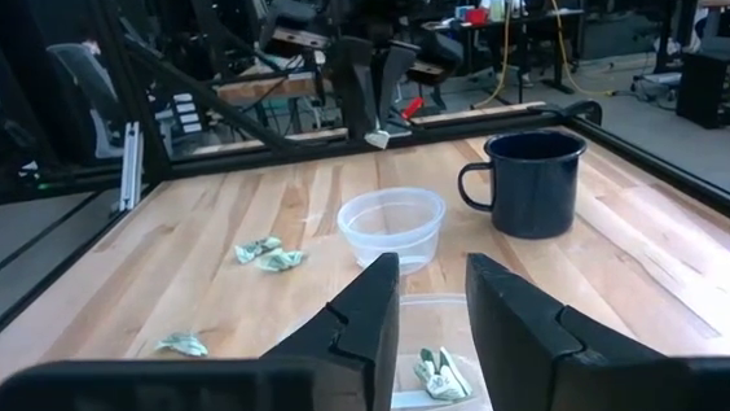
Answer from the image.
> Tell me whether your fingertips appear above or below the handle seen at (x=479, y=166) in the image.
Below
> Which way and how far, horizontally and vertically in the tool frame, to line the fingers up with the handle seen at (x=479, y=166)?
Right: 7.2 cm, then down: 6.4 cm
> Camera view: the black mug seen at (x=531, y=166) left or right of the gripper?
Right
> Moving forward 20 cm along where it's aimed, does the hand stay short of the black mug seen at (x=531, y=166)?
Yes
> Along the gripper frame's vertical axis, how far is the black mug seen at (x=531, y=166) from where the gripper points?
Down: 5.0 cm
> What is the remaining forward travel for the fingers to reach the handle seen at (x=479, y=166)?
Approx. 34.5 cm
